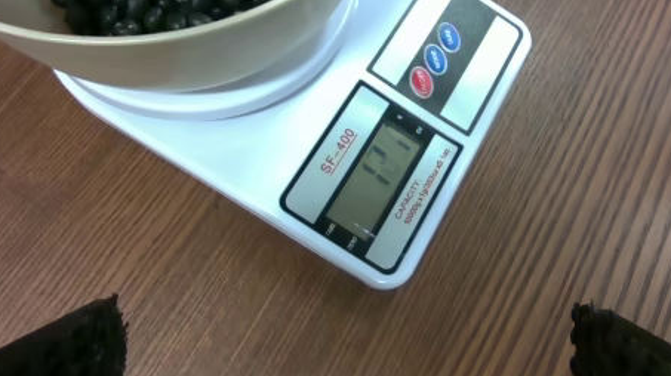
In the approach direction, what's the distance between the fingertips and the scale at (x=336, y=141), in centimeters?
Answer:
That'd be 12.0 cm.
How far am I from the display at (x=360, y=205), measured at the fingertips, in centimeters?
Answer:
10.9 cm from the fingertips.
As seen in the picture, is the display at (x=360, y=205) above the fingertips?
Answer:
Yes.
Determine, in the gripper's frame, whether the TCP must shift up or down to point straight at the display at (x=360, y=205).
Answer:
Move down.
